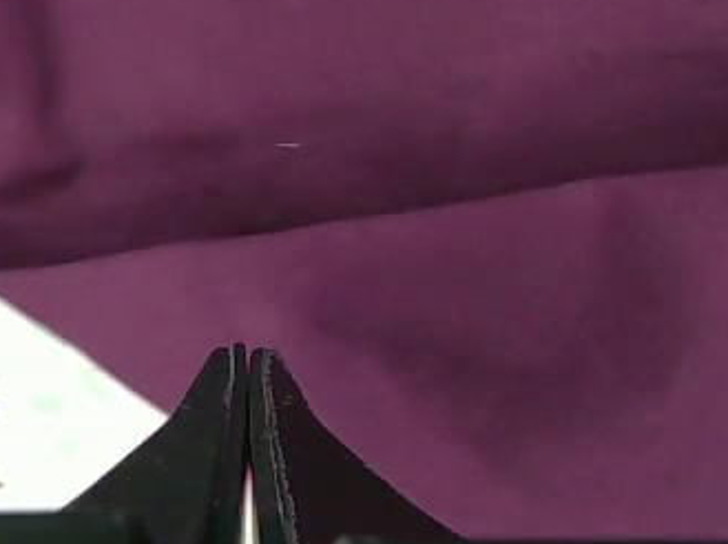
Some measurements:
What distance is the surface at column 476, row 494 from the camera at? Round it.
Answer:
17cm
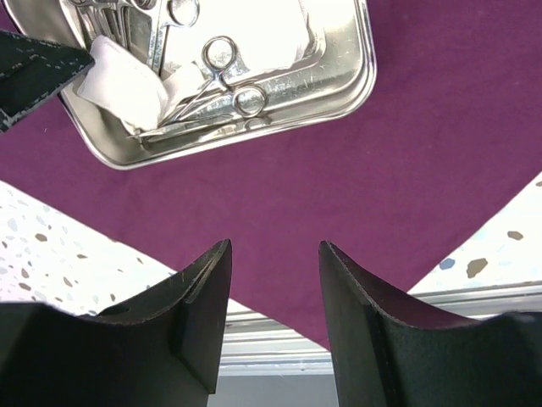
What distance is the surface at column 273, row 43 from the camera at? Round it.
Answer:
24cm
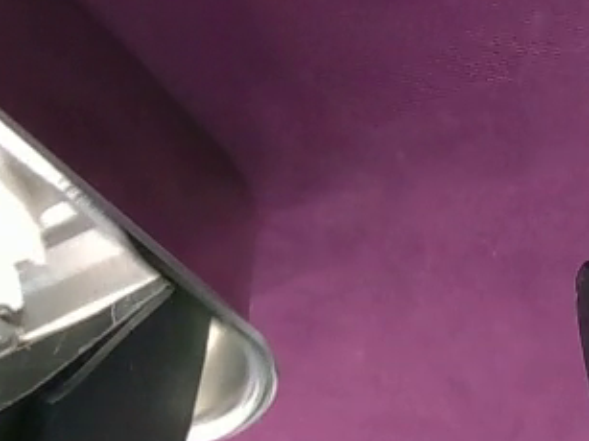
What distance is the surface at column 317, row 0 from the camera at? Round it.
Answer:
14cm
